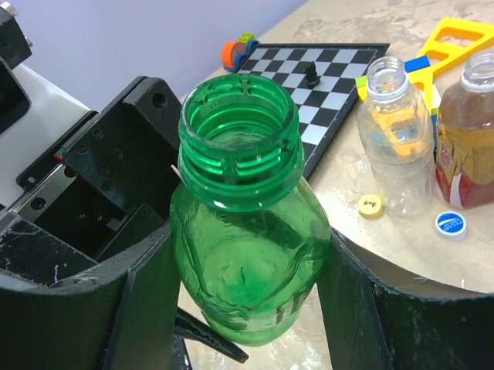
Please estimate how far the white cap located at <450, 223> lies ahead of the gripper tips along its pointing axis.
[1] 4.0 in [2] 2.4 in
1
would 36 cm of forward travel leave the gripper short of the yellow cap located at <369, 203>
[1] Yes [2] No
2
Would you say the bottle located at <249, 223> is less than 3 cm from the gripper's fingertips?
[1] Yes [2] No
2
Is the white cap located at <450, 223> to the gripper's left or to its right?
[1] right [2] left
1
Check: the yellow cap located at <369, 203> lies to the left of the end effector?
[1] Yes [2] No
2
